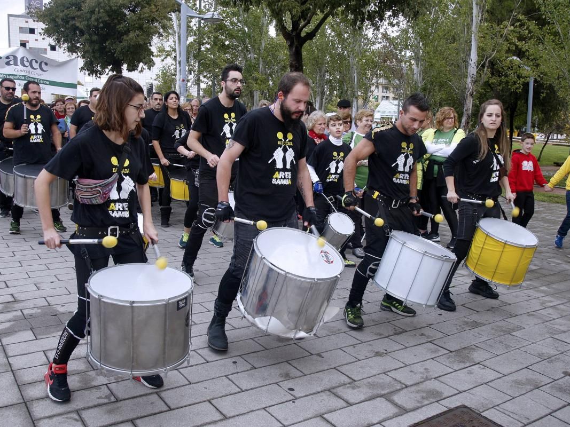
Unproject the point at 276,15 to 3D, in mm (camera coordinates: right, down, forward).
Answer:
(-186, -4332, 12190)

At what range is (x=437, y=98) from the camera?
1271 inches

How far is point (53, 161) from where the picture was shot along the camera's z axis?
321 centimetres

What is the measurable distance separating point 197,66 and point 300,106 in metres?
37.8

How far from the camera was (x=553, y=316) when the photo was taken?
18.0 feet

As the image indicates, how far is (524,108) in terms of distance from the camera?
30541mm

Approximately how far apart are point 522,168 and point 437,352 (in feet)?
16.0

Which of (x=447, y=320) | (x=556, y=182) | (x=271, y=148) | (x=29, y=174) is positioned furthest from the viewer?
(x=556, y=182)

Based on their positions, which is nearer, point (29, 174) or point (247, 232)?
point (247, 232)

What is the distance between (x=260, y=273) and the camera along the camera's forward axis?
3.57 metres

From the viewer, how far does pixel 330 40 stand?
45309 mm

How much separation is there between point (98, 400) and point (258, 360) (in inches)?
46.3

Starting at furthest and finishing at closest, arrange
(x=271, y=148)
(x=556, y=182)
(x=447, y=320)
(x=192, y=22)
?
(x=192, y=22) → (x=556, y=182) → (x=447, y=320) → (x=271, y=148)

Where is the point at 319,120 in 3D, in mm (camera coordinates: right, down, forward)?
(472, -1259, 7582)

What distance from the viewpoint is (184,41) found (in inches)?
761

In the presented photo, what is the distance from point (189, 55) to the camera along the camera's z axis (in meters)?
37.9

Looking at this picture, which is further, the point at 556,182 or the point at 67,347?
the point at 556,182

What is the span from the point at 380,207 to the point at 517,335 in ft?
5.42

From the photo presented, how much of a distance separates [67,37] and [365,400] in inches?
1412

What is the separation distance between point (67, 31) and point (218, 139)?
1274 inches

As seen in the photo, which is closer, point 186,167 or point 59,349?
point 59,349

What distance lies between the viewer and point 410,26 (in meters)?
31.1

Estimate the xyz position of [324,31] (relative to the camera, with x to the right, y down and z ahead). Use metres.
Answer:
(3.17, -14.60, 44.66)
